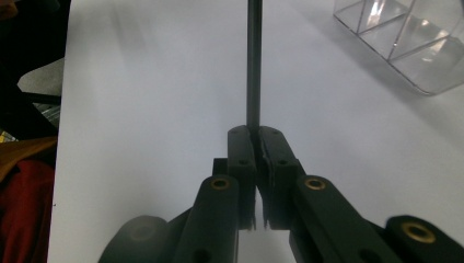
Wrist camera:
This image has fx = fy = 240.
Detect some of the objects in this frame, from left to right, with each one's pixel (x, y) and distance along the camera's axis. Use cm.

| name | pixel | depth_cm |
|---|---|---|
| red cloth | [25, 195] | 25.8 |
| clear plastic organizer | [422, 39] | 19.3 |

